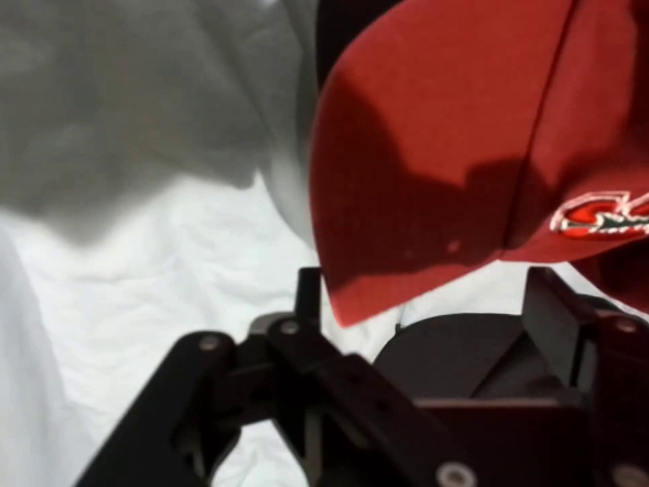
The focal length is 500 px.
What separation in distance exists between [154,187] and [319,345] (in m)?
0.161

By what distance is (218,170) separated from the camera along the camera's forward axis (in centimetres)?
24.2

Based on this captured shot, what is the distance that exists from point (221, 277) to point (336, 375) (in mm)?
198

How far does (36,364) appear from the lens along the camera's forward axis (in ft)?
0.961

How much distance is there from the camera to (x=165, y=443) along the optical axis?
0.085 metres

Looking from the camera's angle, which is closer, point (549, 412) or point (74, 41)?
point (549, 412)

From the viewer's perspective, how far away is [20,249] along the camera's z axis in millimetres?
251

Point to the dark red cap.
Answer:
(434, 143)

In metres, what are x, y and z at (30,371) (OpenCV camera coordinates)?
(-0.171, 0.075, 0.294)

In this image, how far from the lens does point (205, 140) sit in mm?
232

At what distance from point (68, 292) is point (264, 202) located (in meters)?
0.118

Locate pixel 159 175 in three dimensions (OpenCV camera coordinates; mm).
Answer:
(-79, -33, 240)

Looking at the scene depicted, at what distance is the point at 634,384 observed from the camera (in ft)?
0.299

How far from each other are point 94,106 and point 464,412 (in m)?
0.198

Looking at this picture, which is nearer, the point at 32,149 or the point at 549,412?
the point at 549,412

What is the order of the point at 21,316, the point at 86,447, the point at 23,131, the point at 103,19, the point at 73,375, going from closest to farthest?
the point at 103,19
the point at 23,131
the point at 21,316
the point at 73,375
the point at 86,447

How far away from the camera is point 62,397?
314mm

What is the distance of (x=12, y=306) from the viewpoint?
0.268m
